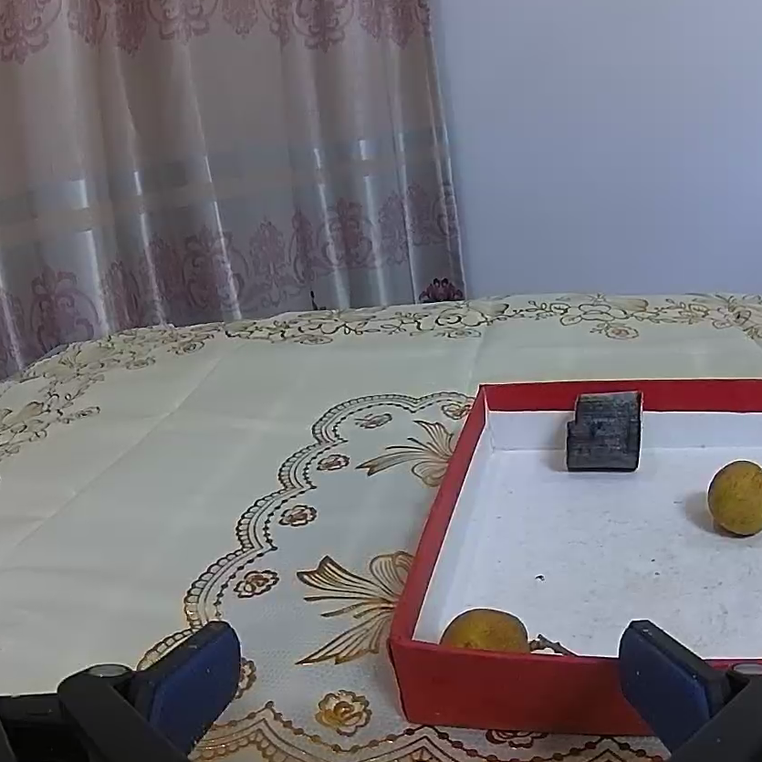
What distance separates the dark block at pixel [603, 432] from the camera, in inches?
Around 11.6 in.
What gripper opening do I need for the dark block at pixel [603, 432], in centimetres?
Around 3.3 cm.
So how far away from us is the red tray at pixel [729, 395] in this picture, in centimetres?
Around 31.5 cm.
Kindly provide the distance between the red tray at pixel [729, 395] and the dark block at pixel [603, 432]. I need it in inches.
Around 3.0 in.
